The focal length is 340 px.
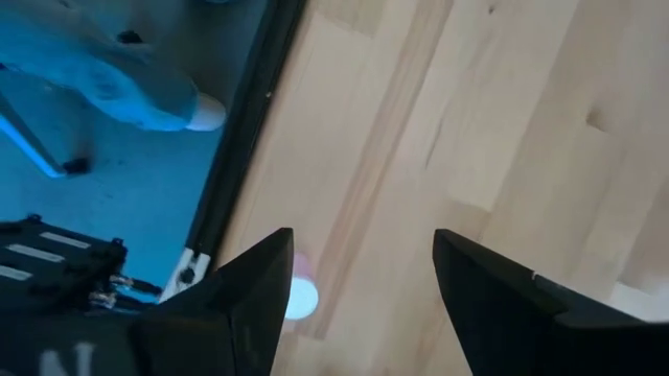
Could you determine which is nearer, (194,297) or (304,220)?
(194,297)

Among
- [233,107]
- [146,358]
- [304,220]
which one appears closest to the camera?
[146,358]

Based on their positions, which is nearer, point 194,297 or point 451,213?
point 194,297

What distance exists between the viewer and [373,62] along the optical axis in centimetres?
24.7

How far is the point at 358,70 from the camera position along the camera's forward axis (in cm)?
24.6

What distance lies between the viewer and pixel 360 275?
269 mm

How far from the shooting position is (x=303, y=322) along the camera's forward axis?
10.60 inches

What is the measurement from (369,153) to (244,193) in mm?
98

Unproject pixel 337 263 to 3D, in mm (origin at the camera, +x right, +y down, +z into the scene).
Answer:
(2, 62, 266)

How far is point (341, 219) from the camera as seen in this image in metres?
0.261

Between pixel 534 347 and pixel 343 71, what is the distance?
0.710 ft

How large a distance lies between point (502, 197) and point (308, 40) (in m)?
0.194

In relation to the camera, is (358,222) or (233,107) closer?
(233,107)

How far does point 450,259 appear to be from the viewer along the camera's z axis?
0.318ft

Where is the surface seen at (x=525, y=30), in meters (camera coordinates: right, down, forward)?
(0.145, -0.117, 0.256)

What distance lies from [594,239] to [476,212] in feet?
0.374

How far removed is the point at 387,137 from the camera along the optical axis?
0.256m

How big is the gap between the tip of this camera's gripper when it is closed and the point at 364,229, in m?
0.156

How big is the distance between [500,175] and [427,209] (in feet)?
0.215

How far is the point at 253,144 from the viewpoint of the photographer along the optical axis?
9.64 inches

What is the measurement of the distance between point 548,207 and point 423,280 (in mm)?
120

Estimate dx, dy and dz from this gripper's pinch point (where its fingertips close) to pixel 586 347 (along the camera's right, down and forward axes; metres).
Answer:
(0.028, 0.006, -0.058)

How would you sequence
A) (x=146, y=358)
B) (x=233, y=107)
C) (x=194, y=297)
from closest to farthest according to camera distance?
(x=146, y=358)
(x=194, y=297)
(x=233, y=107)

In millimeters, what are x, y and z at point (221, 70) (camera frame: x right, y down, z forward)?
(-80, -80, 238)

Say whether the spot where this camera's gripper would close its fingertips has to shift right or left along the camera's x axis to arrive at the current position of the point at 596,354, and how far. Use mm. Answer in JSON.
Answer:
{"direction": "right", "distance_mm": 28}

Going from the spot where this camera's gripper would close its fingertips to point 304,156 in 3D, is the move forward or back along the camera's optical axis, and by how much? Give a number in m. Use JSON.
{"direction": "forward", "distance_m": 0.142}

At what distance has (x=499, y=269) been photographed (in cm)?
7.6
